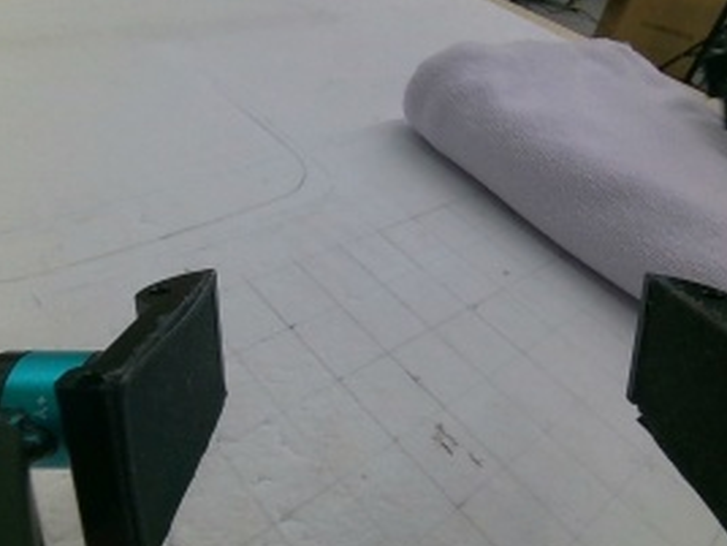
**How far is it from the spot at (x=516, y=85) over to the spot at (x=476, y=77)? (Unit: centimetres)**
2.1

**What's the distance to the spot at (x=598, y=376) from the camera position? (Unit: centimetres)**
19.1

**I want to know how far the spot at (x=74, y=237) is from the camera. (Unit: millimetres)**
192

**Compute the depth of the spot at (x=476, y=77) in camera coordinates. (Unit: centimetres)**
25.8

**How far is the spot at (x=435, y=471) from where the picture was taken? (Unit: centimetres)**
15.3

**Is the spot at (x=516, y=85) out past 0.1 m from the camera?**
Yes

